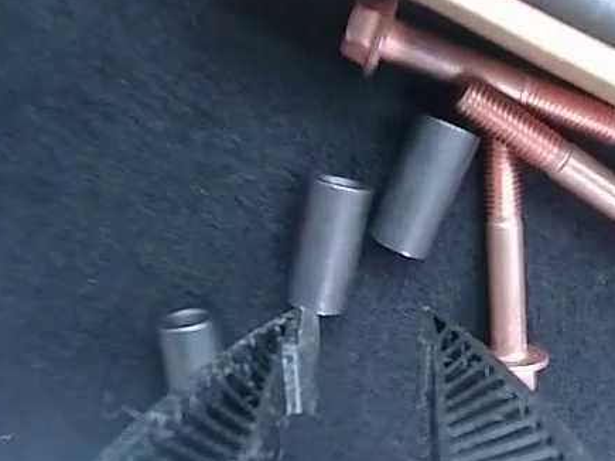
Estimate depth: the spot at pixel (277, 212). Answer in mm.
183 mm
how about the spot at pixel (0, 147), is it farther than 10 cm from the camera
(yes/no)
yes
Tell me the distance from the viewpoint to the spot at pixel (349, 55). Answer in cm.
16.1 cm
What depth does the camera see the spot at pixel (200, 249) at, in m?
0.188 m
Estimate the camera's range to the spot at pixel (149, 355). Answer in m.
0.199 m
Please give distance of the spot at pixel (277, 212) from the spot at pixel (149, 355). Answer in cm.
6.1 cm
